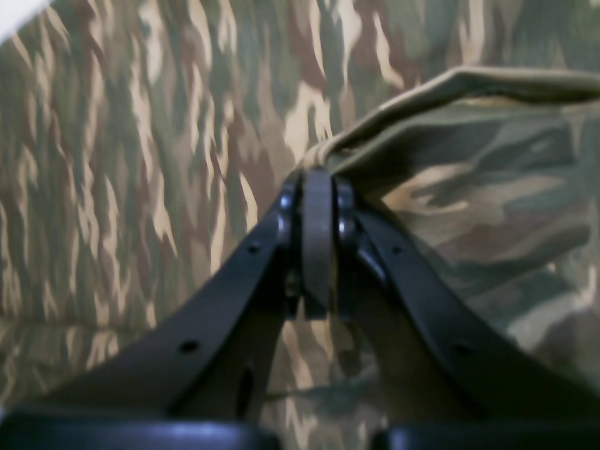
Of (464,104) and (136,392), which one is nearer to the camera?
(136,392)

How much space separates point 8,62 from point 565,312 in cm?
52.4

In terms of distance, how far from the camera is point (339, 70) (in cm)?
20.7

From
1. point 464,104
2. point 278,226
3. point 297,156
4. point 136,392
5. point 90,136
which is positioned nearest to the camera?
point 136,392

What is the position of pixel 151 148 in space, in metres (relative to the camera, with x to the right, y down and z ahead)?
(-0.116, -0.060, 0.278)

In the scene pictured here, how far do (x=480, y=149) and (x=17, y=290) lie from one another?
1.415ft

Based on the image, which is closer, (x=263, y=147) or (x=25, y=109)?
(x=263, y=147)

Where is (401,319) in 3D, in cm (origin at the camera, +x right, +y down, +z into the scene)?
(2.0, 1.9, 6.7)

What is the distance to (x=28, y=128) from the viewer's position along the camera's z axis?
360mm

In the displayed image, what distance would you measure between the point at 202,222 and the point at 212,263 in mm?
31

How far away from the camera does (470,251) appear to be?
15.4cm

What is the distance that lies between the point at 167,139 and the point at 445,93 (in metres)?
0.21

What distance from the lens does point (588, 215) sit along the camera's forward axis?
0.483 ft

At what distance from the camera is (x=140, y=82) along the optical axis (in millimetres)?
285

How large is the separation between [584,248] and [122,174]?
0.32 m

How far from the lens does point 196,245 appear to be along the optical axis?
0.26 m

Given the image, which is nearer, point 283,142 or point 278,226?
point 278,226

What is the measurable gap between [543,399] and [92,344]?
0.33 m

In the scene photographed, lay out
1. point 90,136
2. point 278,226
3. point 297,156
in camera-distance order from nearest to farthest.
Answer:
point 278,226
point 297,156
point 90,136

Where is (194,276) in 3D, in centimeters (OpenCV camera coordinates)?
(-7.6, 3.8, 25.6)

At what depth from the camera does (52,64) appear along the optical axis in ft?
1.12

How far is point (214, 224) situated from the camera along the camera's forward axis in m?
0.25

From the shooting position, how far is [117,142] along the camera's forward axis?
297 mm
